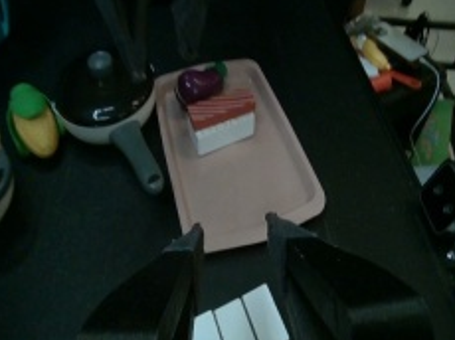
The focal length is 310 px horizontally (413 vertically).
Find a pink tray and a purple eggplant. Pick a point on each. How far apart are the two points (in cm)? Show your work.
Pink tray: at (230, 190), depth ~ 32.1 cm
Purple eggplant: at (192, 85), depth ~ 36.4 cm
Difference across the image ~ 10.2 cm
Depth difference = 36.4 - 32.1 = 4.3 cm
Distance = sqrt(difference across the image**2 + depth difference**2) = sqrt(10.2**2 + 4.3**2) = 11.1 cm
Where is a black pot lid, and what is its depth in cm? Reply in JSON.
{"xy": [95, 87], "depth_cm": 33.4}
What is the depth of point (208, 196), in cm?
31.6
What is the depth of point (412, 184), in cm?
33.3
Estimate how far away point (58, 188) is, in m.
0.316
